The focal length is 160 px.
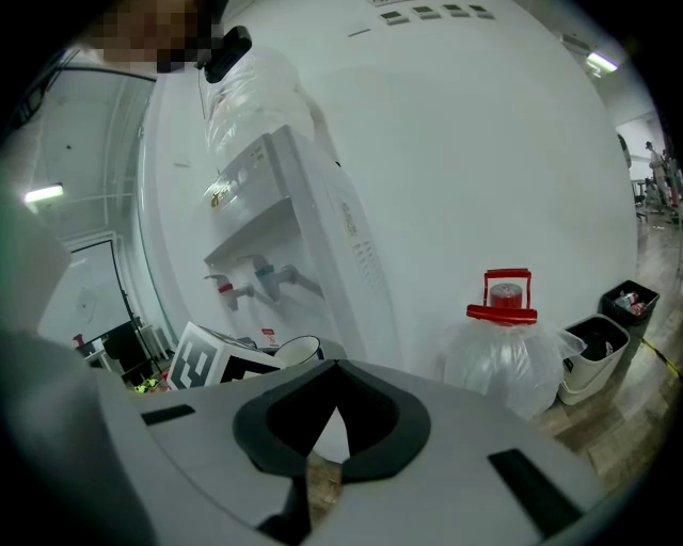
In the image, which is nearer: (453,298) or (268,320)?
(268,320)

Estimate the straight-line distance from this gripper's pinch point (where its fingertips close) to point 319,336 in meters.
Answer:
0.148

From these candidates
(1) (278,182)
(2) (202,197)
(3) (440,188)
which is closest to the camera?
(1) (278,182)

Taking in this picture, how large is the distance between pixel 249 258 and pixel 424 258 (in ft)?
1.263

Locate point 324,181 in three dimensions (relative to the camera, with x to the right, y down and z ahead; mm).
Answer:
(-23, -132, 207)

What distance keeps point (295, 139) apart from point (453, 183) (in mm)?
363

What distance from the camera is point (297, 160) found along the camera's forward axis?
0.499 feet

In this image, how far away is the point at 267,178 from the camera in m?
0.163

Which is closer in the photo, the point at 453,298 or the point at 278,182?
the point at 278,182

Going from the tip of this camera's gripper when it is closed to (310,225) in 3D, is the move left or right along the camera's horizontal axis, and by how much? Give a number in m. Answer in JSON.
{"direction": "left", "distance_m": 0.027}

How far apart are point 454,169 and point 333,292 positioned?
407 millimetres

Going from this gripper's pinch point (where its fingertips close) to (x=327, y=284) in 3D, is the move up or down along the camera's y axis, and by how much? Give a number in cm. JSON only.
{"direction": "up", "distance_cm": 4.3}

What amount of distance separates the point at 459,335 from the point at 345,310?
0.379 metres

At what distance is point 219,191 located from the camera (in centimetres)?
19.5

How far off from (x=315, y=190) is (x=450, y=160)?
1.200 feet

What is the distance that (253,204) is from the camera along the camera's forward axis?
0.178m

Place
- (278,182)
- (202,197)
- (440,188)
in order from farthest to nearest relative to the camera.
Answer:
(440,188) → (202,197) → (278,182)

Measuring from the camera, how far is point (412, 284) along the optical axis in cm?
40.1

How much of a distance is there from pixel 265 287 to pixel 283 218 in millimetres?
92

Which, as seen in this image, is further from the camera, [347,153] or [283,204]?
[347,153]

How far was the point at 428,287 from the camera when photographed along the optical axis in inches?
15.24

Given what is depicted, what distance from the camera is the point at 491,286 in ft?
0.958

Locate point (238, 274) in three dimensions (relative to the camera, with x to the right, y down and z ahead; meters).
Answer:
(-0.190, -0.002, 0.270)

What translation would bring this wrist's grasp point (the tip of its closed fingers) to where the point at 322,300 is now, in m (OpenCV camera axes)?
(-0.019, -0.018, 0.118)

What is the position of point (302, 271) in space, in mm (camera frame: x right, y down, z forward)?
(-54, -6, 221)

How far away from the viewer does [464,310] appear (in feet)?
1.182

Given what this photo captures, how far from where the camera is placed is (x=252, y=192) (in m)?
0.174
